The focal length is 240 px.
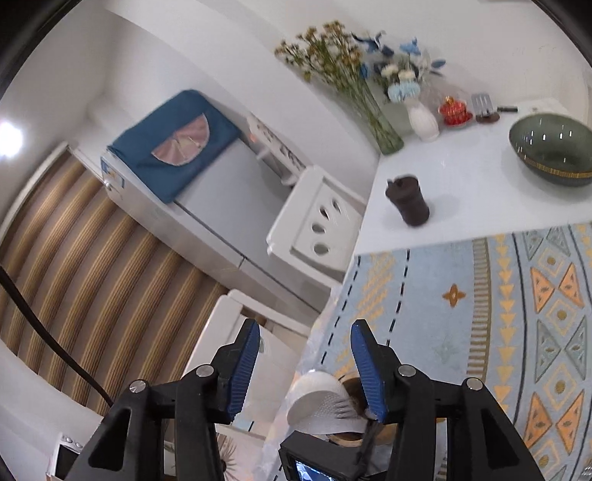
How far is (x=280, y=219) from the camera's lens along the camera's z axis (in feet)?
1.990

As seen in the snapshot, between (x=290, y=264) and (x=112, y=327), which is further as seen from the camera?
(x=112, y=327)

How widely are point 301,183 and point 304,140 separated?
0.744 feet

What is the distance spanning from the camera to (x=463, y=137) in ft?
1.798

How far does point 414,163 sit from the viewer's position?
25.36 inches

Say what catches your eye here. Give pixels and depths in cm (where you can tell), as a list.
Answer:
- red lidded cup (455, 111): 53.9 cm
- white slotted spoon (319, 404): 18.9 cm
- dark lidded jar (409, 204): 44.4 cm
- green bowl (556, 153)

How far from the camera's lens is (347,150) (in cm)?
76.8

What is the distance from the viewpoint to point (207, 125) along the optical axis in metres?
0.957

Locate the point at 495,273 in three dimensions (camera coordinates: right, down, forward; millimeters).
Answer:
(326, 43, 282)

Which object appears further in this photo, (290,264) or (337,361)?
(290,264)

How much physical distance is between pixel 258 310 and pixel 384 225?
1.269 feet

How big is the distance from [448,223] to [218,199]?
881mm

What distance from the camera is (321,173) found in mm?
754

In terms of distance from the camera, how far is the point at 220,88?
0.910 meters

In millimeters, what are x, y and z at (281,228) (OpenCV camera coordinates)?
(-36, -32, 599)

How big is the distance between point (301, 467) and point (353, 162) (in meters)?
0.846

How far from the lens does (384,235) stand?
1.777ft

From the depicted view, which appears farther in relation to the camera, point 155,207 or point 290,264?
point 155,207
